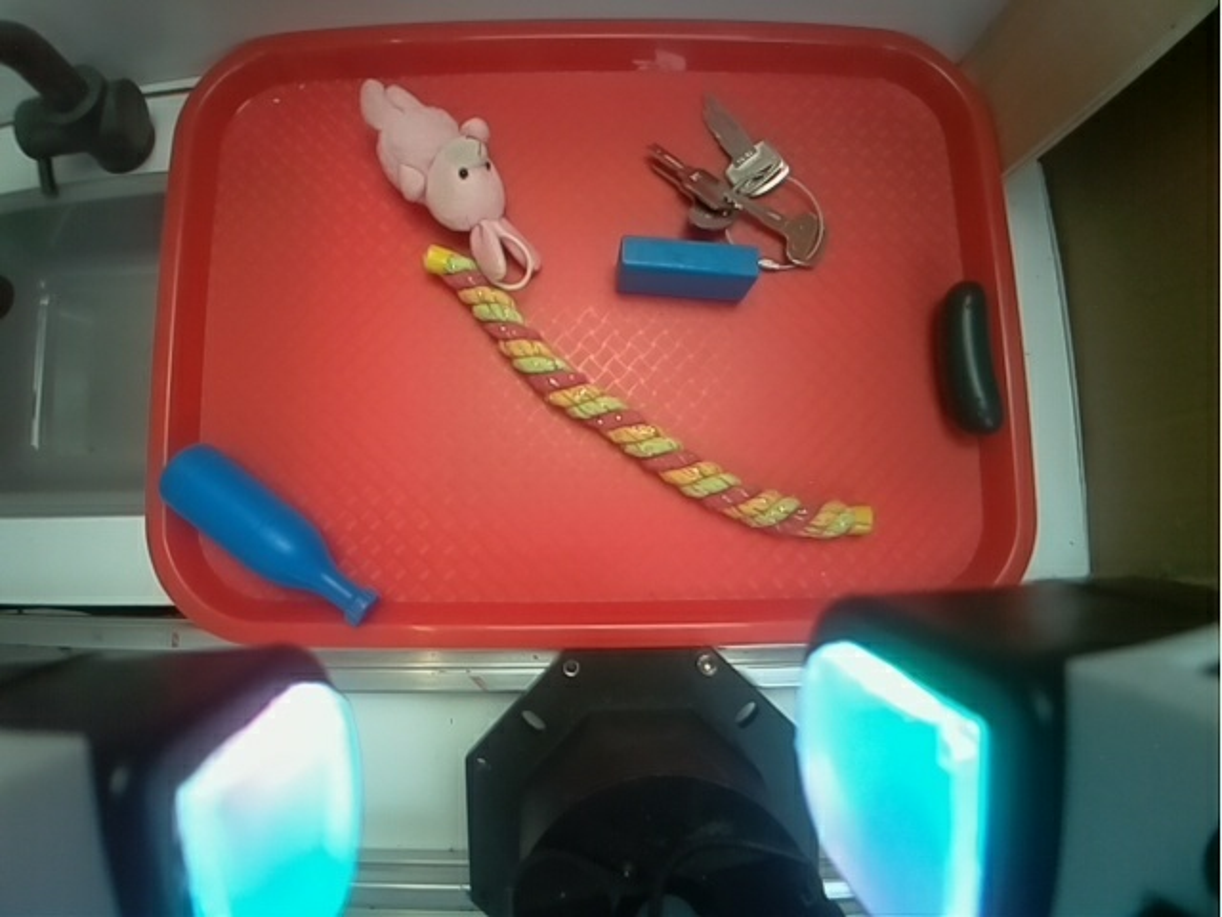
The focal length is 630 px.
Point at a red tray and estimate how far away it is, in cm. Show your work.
Position in the image: (592, 608)
Edge pixels: (157, 336), (1018, 336)
Size in the image = 1018 - 157 = 861 px
Actual size ~ 41.6 cm
Distance from the camera = focal length * actual size / size in the image = 630 * 41.6 / 861 = 30.4 cm
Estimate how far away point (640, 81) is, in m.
0.320
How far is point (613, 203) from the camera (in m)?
0.313
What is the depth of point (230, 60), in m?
0.304
